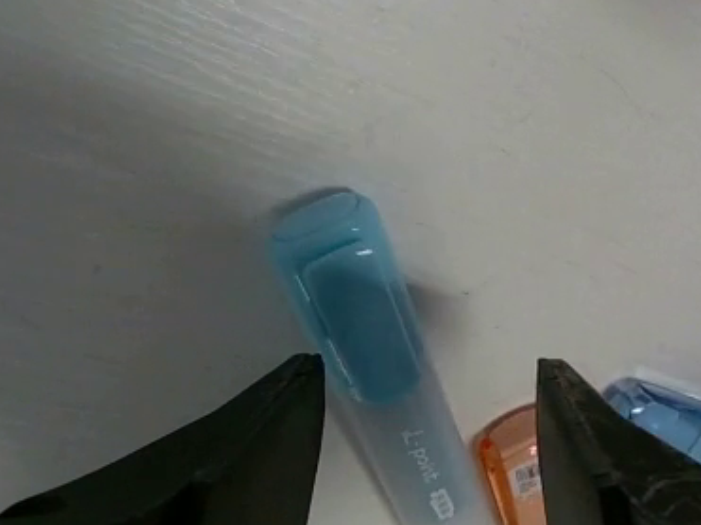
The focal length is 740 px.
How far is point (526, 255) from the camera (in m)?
0.18
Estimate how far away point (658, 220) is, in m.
0.20
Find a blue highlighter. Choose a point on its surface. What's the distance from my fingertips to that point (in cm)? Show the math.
Where the fingertips would meet: pixel (427, 374), depth ≈ 14.9 cm
Blue highlighter: pixel (331, 254), depth ≈ 14.4 cm
Ahead = object depth - fingertip depth = 14.4 - 14.9 = -0.5 cm
Right of the fingertips ≈ -1.8 cm
Down from the fingertips ≈ -2.4 cm
Total distance = sqrt(ahead^2 + right^2 + down^2) = sqrt((-0.5)^2 + (-1.8)^2 + (-2.4)^2) = 3.0 cm
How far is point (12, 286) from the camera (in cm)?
13.6
